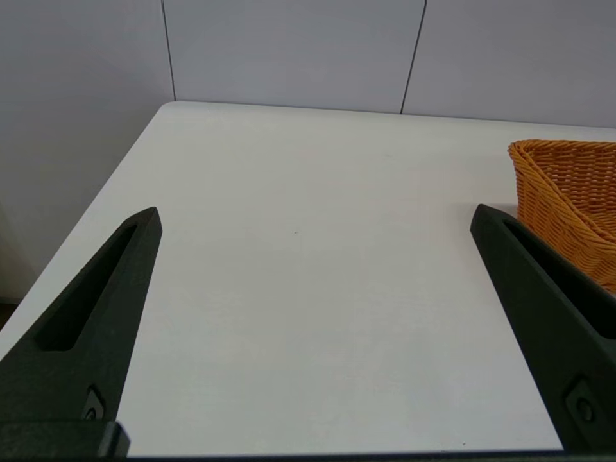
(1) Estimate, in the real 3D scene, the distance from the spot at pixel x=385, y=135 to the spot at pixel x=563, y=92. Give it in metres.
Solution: 0.321m
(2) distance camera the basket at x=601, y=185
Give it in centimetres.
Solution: 50.3cm
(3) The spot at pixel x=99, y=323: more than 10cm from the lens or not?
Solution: nope
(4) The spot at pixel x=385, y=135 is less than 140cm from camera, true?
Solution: yep
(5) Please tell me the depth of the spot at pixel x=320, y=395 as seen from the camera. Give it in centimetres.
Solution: 30.5cm
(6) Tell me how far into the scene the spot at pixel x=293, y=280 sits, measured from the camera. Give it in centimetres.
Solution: 39.4cm
